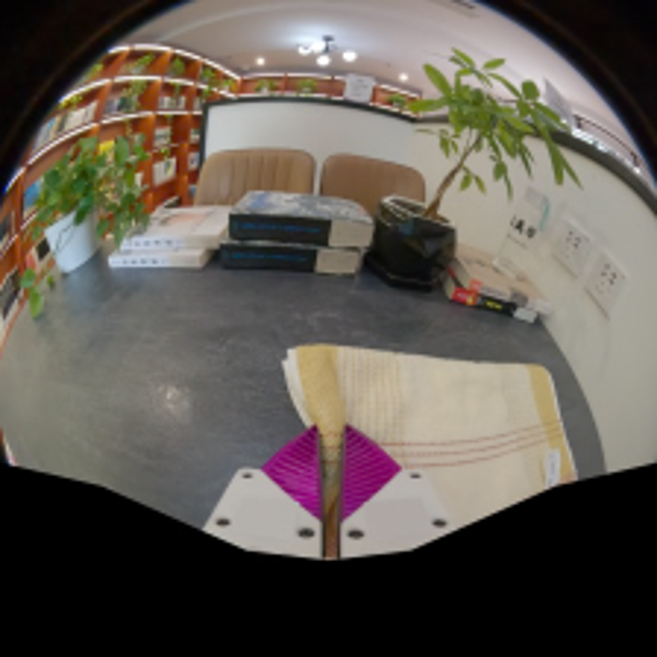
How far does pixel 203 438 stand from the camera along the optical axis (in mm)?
175

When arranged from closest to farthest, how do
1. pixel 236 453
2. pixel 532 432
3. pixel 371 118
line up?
pixel 236 453 < pixel 532 432 < pixel 371 118

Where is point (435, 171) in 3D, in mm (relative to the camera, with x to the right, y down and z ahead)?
(435, -638, 838)

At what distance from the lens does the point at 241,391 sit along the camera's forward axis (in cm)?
21.4

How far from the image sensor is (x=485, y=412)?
219 millimetres

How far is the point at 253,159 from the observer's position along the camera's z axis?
0.692 m

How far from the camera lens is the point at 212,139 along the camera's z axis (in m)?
0.998

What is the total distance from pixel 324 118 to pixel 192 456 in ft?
4.752

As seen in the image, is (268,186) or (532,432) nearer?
(532,432)

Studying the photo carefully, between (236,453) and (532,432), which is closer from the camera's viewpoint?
(236,453)

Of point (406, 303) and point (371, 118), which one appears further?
point (371, 118)

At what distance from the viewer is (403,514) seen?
69 mm

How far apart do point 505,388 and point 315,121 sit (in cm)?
139.8

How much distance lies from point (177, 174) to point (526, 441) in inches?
145.26

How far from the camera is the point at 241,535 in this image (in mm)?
57

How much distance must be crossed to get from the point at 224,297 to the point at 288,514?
0.282m

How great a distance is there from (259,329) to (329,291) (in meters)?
0.117

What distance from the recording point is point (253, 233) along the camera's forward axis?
328mm

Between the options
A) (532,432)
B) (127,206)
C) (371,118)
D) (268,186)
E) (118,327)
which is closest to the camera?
(532,432)

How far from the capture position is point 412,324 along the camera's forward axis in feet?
1.045

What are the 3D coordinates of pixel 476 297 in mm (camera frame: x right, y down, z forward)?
(239, -49, 365)

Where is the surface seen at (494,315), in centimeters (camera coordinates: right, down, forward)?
(28.4, -2.1, 37.5)

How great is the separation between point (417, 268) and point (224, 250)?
11.09 inches
